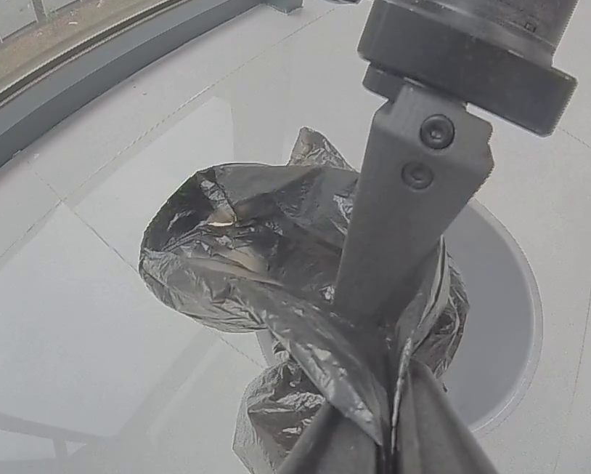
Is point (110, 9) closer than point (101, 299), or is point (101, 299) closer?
point (101, 299)

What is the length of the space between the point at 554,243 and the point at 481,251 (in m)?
0.424

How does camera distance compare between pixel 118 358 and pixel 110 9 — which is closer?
pixel 118 358

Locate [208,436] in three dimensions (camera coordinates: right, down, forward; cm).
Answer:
(-10.4, 22.8, 42.1)

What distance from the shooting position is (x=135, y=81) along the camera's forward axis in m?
0.667

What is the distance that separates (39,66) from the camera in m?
0.576

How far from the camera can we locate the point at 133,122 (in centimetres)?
62.1

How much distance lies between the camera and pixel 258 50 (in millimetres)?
745

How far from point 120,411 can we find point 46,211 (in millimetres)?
301

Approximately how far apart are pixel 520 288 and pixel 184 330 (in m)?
0.384

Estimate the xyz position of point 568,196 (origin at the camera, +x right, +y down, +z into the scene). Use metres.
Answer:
(0.546, -0.066, 0.634)

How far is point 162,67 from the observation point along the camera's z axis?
2.263 feet

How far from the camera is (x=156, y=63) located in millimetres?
695

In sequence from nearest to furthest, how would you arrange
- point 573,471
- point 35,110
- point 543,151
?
point 573,471
point 35,110
point 543,151

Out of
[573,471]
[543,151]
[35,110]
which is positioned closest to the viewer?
[573,471]

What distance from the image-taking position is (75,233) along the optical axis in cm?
51.8

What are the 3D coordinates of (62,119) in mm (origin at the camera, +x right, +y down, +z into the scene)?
(-413, -185, 600)

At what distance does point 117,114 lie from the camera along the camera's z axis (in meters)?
0.624

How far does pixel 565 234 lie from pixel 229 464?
0.653 m

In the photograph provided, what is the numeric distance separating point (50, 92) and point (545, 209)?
911mm

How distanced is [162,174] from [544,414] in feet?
2.167

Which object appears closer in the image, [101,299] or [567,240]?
[101,299]

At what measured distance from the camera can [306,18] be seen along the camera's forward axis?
82.7cm
